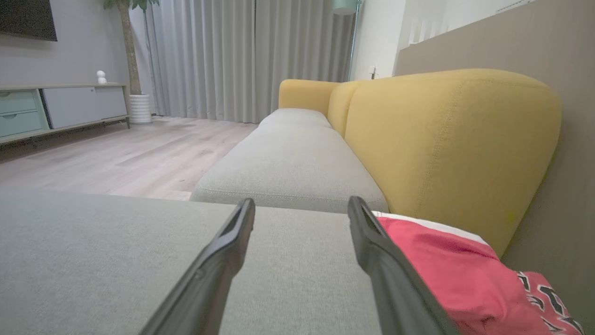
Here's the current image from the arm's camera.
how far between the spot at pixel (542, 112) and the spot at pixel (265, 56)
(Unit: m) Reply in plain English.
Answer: They're about 3.52 meters apart.
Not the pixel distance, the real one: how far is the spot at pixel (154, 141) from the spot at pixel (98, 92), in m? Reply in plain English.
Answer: The distance is about 0.75 meters.
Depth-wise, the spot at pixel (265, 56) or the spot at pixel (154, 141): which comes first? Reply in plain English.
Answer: The spot at pixel (154, 141) is closer.
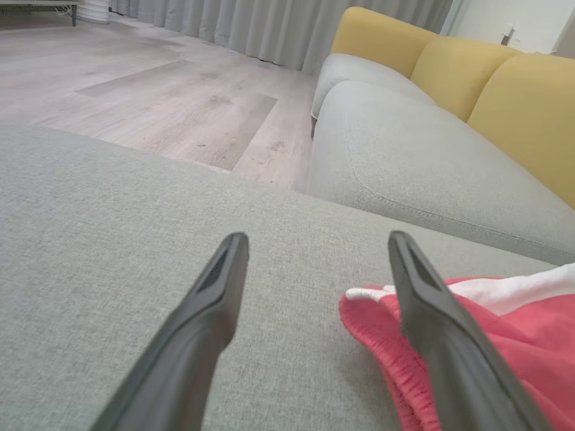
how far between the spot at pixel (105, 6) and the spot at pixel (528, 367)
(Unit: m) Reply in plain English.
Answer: They're about 3.45 meters apart.
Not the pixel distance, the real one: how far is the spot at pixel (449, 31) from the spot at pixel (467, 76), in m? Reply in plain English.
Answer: The distance is about 1.68 meters.
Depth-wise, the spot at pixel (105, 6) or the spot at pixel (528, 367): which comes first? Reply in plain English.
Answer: The spot at pixel (528, 367) is closer.
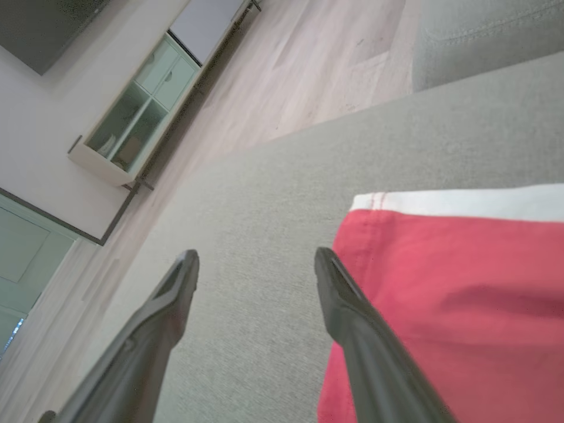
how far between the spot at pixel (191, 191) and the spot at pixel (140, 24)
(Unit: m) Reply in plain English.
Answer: They're about 2.38 meters apart.
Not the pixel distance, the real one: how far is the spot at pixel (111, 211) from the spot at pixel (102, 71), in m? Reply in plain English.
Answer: The distance is about 0.99 meters.
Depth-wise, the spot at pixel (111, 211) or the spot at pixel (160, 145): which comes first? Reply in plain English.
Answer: The spot at pixel (111, 211) is closer.
